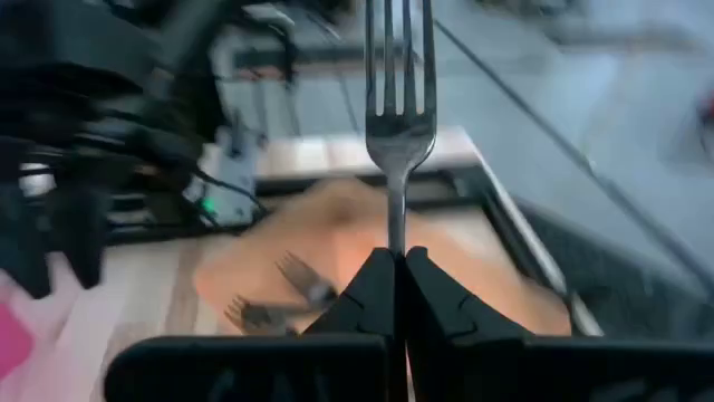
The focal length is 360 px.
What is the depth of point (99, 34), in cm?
17.9
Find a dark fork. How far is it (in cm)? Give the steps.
Pixel: (399, 133)
Edge pixels: (366, 127), (435, 127)
Span in the image = 435 − 366 = 69 px
Physical span ≈ 2.3 cm
Depth = focal length × physical span / span in the image = 360 × 2.3 / 69 = 12.0 cm
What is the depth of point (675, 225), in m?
1.664
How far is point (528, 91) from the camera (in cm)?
254.4
